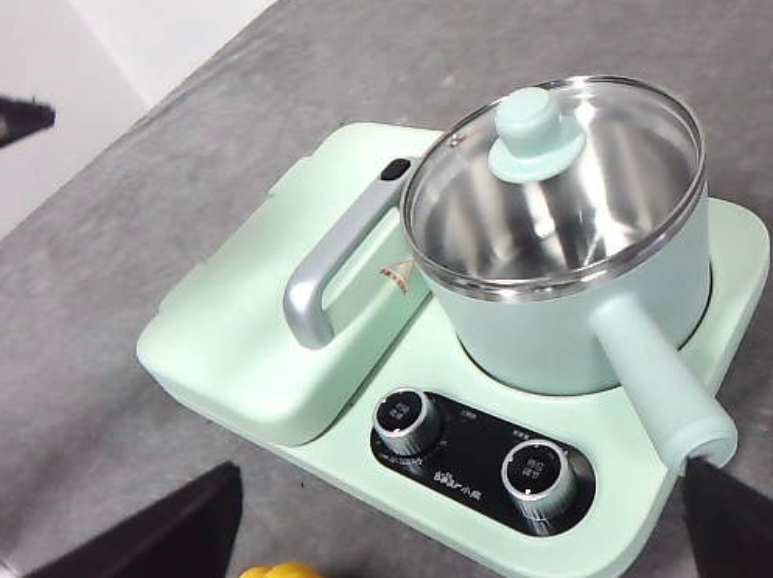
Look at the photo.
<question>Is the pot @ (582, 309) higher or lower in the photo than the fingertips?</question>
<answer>higher</answer>
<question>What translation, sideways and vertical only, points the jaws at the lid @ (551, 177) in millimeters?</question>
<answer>right by 46 and up by 7</answer>
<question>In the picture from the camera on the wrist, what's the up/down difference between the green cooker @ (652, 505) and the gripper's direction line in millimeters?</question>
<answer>down by 127</answer>
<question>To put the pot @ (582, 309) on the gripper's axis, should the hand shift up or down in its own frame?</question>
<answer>down</answer>
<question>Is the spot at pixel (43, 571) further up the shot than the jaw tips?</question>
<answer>no</answer>
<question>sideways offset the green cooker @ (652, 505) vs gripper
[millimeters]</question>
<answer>right by 87</answer>
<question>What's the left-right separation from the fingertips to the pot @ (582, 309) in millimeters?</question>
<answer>right by 54</answer>
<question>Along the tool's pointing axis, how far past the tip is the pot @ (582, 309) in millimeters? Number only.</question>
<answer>194</answer>
